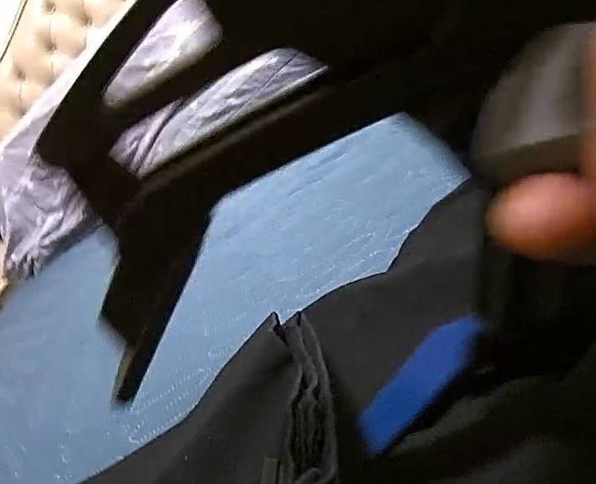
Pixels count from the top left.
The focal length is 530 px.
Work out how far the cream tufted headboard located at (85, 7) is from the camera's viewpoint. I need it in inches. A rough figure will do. 65 in.
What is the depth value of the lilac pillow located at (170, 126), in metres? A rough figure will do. It's 1.30 m away.
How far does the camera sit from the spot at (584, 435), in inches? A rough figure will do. It's roughly 5 in from the lens.
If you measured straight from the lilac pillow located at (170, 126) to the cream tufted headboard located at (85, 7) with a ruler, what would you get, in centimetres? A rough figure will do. roughly 79 cm
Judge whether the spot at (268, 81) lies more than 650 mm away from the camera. yes
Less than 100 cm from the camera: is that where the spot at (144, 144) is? no
